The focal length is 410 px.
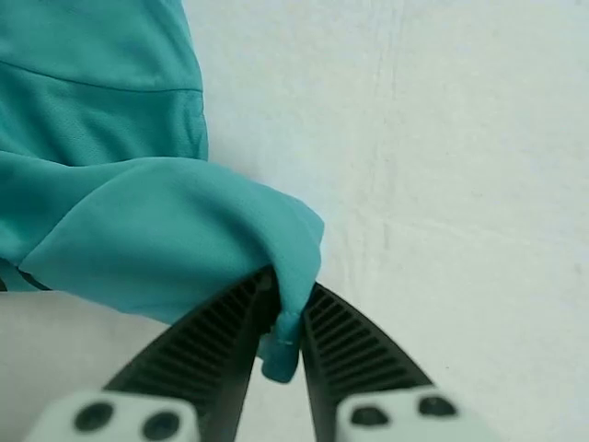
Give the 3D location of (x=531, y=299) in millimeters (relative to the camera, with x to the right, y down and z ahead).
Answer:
(132, 45, 242)

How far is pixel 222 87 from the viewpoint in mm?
225

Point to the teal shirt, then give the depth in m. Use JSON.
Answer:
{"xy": [111, 211], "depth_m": 0.141}

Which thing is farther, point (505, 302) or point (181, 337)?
point (505, 302)

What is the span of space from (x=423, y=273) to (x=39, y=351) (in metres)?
0.218

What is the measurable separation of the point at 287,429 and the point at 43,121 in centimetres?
21.1

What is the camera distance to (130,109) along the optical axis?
0.214 m

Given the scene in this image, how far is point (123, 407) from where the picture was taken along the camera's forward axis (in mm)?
71

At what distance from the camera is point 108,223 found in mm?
141

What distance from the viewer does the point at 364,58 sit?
229 mm

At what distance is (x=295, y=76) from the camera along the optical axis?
8.95 inches

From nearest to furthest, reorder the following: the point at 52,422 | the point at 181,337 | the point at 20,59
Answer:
1. the point at 52,422
2. the point at 181,337
3. the point at 20,59

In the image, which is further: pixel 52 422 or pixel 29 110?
pixel 29 110

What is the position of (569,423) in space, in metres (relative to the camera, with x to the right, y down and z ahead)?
(0.159, 0.121, 0.247)

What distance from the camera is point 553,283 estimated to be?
242mm

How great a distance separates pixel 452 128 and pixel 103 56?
7.43 inches

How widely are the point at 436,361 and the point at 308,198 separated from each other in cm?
12.0

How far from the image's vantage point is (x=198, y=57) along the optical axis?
22.4 cm
